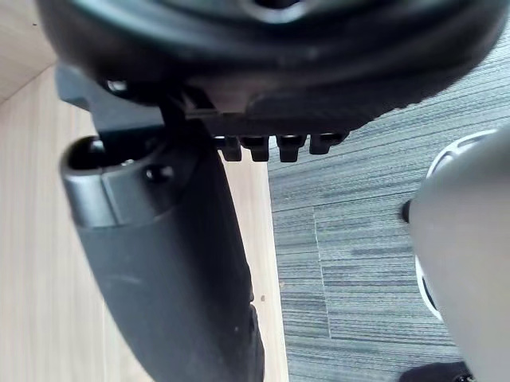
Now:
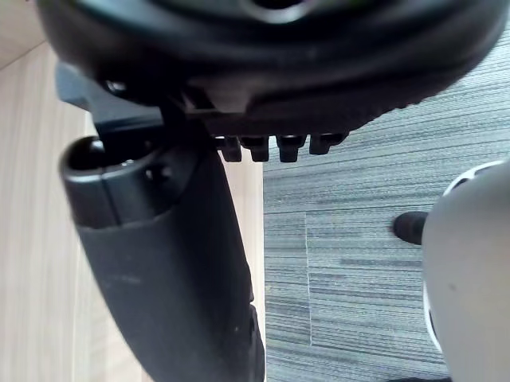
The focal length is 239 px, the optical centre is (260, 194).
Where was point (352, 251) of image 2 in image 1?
[363, 241]
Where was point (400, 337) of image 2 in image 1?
[419, 323]
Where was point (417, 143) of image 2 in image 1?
[418, 128]
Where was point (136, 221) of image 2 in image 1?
on the gripper
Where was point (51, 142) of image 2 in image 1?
hidden
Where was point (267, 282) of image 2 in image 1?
[281, 280]
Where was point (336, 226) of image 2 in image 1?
[345, 218]
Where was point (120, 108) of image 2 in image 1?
on the gripper
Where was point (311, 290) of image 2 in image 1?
[326, 283]
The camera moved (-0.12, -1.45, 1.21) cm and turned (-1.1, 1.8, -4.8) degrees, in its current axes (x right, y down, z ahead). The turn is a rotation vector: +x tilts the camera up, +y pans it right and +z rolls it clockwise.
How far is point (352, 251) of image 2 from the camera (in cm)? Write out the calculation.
Match in image 1: (363, 241)
Lens distortion: small
With the camera's turn undone = (363, 241) rotated by (1.1, -1.8, 4.8) degrees = (350, 244)
Shift in y = 244 - 251 = -7 px, too small to triangulate
Estimated depth: about 54.7 cm
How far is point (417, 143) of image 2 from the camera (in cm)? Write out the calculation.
Match in image 1: (418, 128)
Lens distortion: small
With the camera's turn undone = (418, 128) rotated by (1.1, -1.8, 4.8) degrees = (413, 137)
Shift in y = 137 - 143 = -6 px, too small to triangulate
Estimated depth: about 52.1 cm
